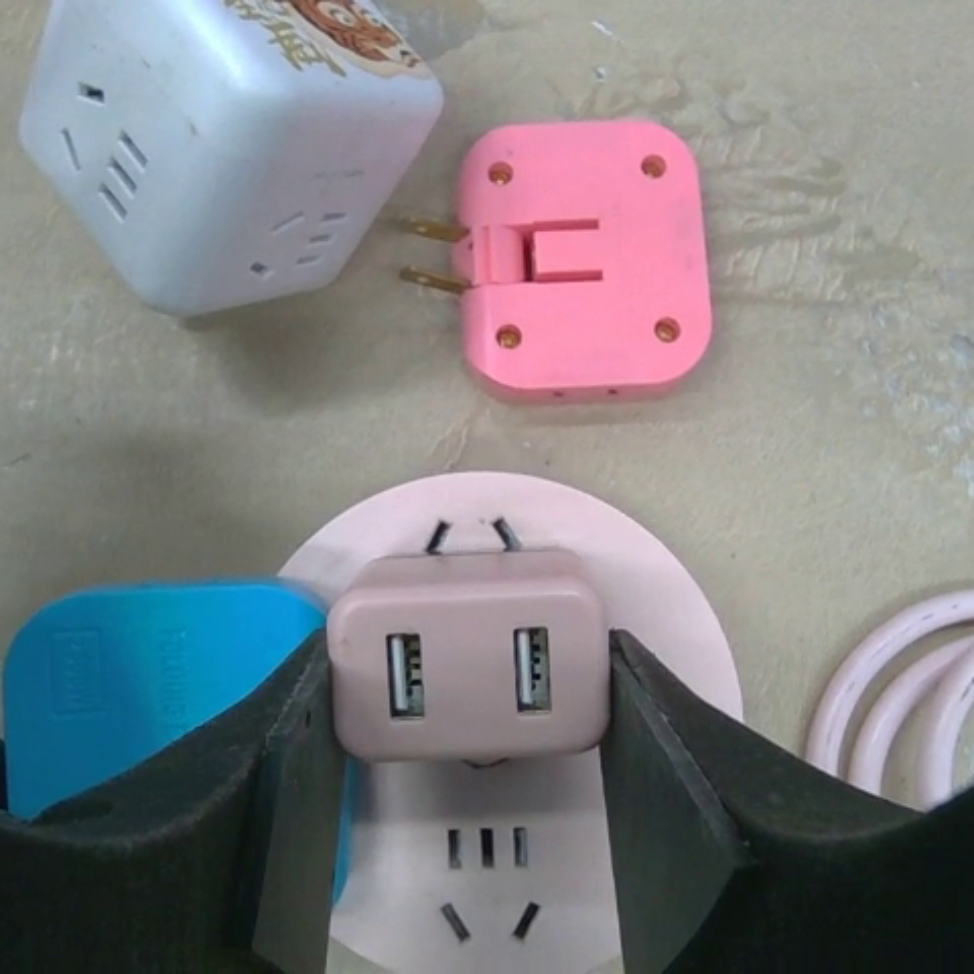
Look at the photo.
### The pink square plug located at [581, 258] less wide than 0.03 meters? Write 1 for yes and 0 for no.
0

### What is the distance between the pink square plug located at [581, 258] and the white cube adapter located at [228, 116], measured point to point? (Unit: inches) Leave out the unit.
3.4

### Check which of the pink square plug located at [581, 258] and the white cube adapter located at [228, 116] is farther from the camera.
pink square plug

